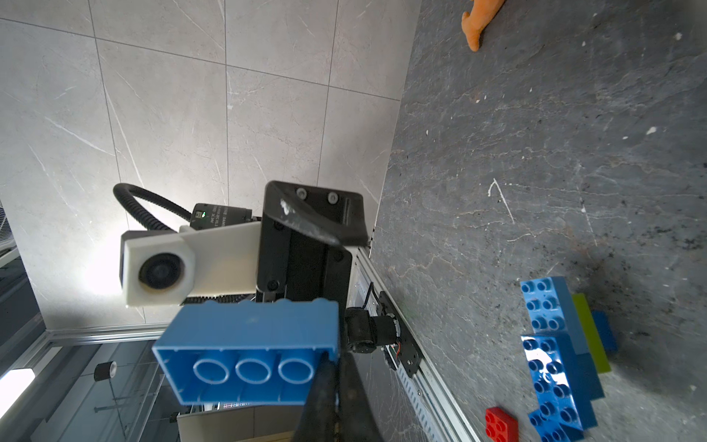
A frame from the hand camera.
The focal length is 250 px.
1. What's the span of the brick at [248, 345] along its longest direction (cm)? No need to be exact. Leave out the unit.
7
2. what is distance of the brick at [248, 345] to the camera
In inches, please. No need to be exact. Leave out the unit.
4
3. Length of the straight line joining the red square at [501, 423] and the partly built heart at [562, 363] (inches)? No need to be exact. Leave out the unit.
7
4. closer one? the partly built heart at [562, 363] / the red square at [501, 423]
partly built heart
